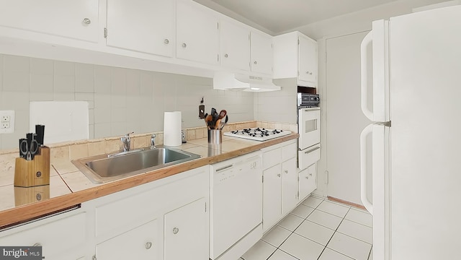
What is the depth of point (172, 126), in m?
1.842
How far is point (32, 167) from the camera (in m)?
0.946
